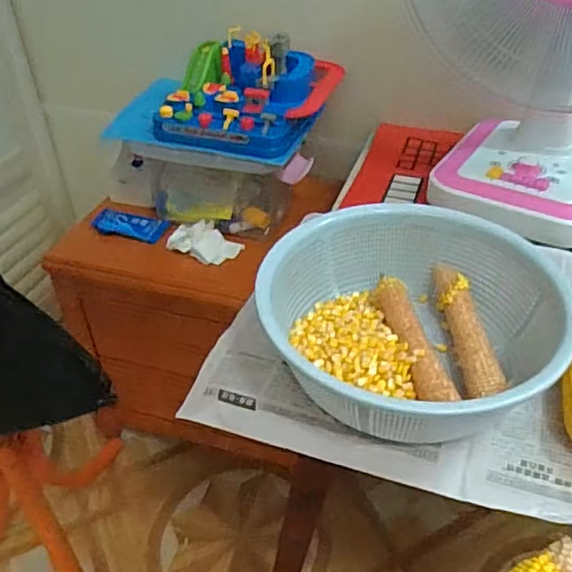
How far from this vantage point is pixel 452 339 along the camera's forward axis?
58.7cm

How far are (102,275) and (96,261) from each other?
25 millimetres

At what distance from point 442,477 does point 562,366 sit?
139 millimetres

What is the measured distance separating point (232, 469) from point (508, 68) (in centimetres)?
90.3

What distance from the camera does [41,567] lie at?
107.1cm

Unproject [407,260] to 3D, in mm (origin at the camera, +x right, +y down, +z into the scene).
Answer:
(142, -30, 668)

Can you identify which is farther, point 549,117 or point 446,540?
point 446,540

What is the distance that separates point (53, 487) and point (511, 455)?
3.335ft

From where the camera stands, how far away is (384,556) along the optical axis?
3.571 feet

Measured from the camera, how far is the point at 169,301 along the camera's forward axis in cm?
100.2

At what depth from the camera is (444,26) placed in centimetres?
74.4

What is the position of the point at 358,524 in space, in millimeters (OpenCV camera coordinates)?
(143, 466, 1135)

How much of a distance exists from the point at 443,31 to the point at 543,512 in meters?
0.590

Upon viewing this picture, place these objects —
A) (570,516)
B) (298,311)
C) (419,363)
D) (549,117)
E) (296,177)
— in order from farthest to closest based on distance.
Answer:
(296,177)
(549,117)
(298,311)
(419,363)
(570,516)

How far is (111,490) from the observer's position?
121.8cm

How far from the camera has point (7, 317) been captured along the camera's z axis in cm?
65.1

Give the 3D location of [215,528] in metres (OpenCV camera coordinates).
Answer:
(-0.134, 0.467, 1.130)

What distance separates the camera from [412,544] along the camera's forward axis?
1.103 m

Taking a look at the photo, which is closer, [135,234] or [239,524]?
[135,234]

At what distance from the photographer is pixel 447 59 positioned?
0.765 meters

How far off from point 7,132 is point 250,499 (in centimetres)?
91.9

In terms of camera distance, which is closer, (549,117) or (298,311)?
(298,311)

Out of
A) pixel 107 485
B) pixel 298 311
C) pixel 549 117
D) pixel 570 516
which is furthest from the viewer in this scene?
pixel 107 485
